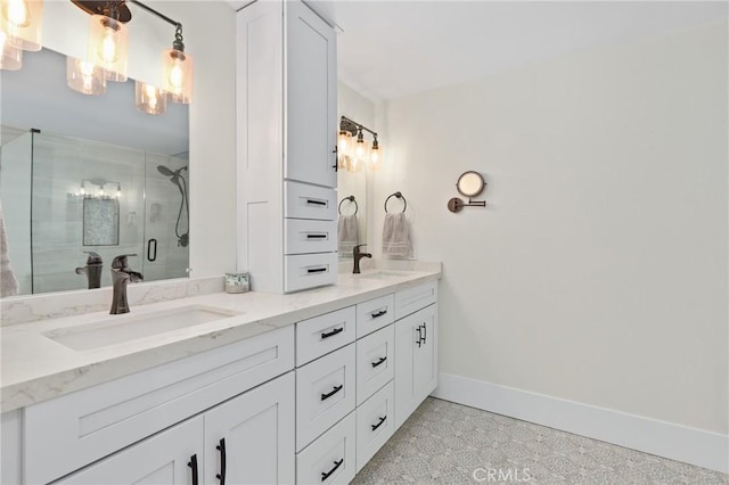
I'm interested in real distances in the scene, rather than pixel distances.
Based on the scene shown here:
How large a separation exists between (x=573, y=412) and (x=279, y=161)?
7.51 feet

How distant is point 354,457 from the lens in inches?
61.3

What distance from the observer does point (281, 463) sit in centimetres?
118

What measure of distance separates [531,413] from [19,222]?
2.73 m

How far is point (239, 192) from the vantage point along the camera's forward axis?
5.67 ft

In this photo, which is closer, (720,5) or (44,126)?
(44,126)

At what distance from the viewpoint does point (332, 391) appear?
4.66 feet

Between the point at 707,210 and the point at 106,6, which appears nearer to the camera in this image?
the point at 106,6

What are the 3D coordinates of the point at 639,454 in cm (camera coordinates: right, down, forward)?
(154, 119, 194)

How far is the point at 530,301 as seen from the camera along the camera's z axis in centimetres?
230

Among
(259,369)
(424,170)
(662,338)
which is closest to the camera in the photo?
(259,369)

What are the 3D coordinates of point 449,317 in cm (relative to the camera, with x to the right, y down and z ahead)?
(63, 56, 259)

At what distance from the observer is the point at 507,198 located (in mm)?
2373

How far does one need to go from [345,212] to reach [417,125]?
90 cm

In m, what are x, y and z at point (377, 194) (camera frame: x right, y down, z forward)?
(0.11, -0.40, 2.89)

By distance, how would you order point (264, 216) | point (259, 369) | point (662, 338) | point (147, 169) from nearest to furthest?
point (259, 369), point (147, 169), point (264, 216), point (662, 338)

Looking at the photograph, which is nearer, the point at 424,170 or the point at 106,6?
the point at 106,6

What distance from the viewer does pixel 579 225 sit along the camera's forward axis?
216 cm

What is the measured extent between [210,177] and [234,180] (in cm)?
13

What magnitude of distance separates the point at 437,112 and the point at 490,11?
890mm

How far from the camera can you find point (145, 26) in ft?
4.52

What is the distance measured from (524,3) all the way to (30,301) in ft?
7.77

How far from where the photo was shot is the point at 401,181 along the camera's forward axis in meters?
2.78
